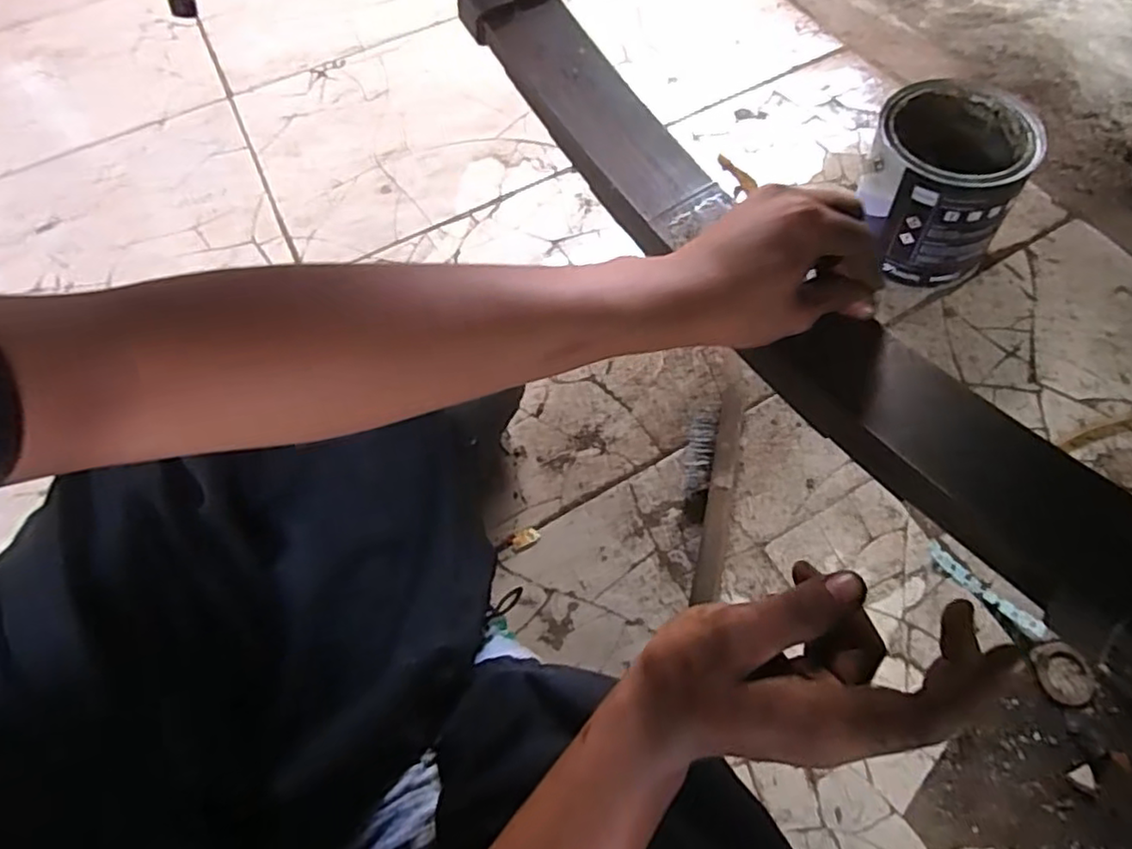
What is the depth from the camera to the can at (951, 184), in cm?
66.1
